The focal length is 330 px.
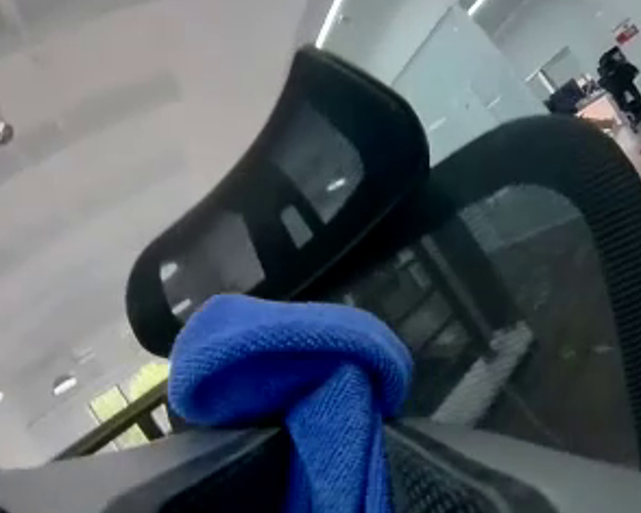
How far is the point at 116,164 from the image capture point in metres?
3.694

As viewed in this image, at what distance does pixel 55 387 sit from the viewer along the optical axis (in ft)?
18.964

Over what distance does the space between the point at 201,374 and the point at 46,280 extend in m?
5.911

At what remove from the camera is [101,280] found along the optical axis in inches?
207.18

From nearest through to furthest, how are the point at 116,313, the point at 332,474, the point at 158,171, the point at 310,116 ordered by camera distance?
the point at 332,474
the point at 310,116
the point at 158,171
the point at 116,313

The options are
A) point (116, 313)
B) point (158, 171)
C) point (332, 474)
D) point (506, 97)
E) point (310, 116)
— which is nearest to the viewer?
point (332, 474)

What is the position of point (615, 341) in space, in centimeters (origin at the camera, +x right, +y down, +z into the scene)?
(19.3, 5.6, 16.8)

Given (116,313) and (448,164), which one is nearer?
(448,164)

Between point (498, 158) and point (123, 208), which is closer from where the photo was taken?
point (498, 158)

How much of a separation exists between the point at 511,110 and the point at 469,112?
46.1 cm

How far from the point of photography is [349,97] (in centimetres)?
19.0

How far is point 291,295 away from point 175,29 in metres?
3.533

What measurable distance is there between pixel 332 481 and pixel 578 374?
0.199 meters

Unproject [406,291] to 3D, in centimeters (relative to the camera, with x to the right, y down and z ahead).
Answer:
(6.6, 2.7, 24.8)

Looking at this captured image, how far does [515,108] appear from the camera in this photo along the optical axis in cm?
268.1

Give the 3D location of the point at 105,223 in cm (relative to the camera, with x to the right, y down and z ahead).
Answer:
(-311.6, -47.3, 432.7)

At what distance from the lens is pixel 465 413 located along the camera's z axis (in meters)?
0.226

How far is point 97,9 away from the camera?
192.7 cm

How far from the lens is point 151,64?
113.55 inches

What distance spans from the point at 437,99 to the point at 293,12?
2273mm

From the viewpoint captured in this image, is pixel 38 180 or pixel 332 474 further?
pixel 38 180

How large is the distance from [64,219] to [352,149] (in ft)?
16.039

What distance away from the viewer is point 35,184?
9.918 ft
